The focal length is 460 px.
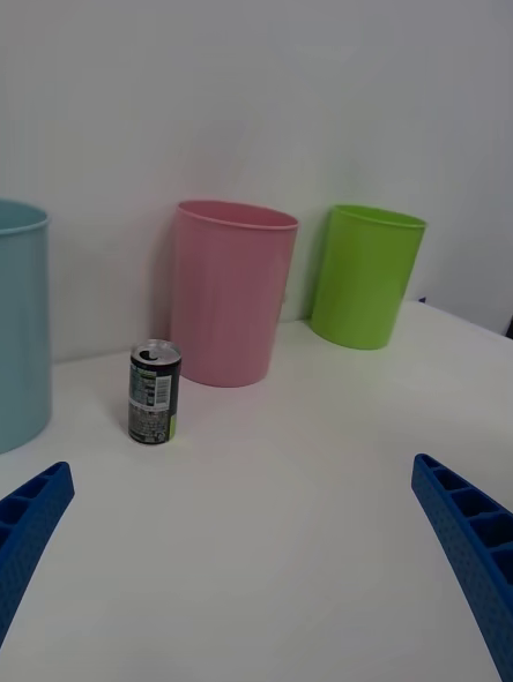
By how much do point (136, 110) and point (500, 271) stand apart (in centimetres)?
106.8

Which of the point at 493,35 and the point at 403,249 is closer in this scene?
the point at 403,249

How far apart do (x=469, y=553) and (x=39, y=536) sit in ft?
0.351

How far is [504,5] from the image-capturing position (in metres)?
0.812

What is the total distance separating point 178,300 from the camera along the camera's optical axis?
1.950 ft

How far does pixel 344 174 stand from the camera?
76.4 cm

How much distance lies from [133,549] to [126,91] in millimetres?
484

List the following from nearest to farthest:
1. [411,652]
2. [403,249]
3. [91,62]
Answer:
[411,652], [91,62], [403,249]

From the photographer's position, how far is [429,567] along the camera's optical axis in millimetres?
376

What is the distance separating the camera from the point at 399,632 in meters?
0.321

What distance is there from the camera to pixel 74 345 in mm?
615

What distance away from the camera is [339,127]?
715 mm

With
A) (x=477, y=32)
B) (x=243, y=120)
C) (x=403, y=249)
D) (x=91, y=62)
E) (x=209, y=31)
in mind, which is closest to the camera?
(x=91, y=62)

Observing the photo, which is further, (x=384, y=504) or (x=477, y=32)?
(x=477, y=32)

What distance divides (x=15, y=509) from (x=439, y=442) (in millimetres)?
524

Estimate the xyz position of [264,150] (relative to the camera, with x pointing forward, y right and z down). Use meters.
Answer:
(0.655, 0.011, -0.275)

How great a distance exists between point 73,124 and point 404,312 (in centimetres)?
75.9

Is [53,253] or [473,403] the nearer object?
[53,253]

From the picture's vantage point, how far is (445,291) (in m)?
1.112

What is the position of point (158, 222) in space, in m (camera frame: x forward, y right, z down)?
(0.609, -0.132, -0.160)

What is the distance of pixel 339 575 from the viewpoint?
358mm

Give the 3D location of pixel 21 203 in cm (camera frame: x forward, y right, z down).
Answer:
(45.6, -24.0, -14.0)

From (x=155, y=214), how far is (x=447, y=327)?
661 millimetres
